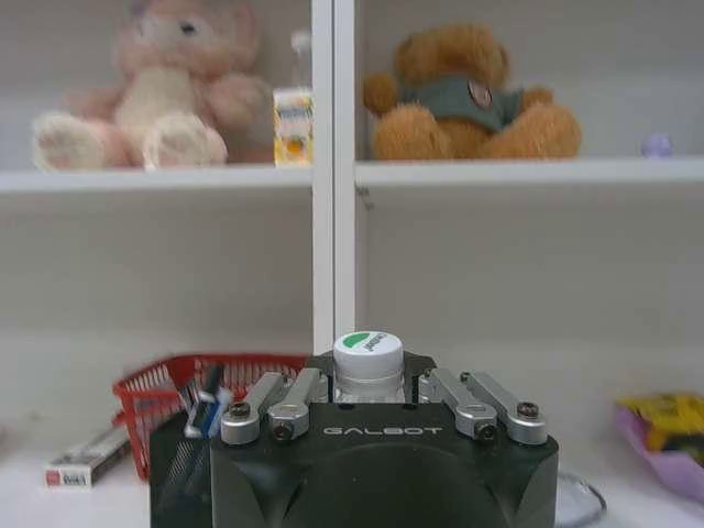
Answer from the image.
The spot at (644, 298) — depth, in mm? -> 593 millimetres.
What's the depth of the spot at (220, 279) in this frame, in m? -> 0.64 metres.
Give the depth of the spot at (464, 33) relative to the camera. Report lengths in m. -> 0.49 metres.
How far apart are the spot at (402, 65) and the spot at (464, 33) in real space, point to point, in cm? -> 10 centimetres.
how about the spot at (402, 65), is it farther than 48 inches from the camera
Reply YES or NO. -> NO.
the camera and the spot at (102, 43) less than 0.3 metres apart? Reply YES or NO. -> NO.
